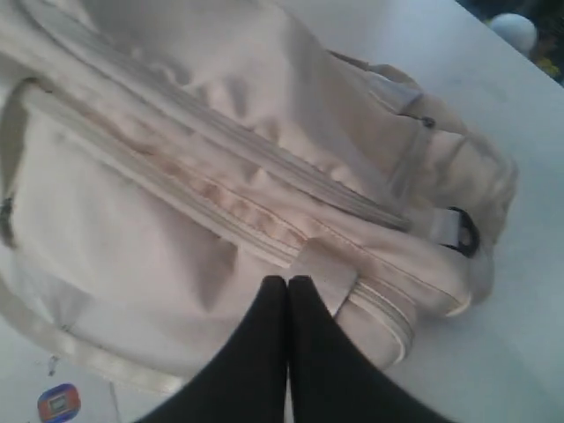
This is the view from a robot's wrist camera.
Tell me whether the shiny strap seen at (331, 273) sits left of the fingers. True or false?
false
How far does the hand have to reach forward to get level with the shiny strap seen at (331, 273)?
Looks like 11.8cm.
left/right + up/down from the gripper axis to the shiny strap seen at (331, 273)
The gripper should go 2.8cm right and 6.0cm down.
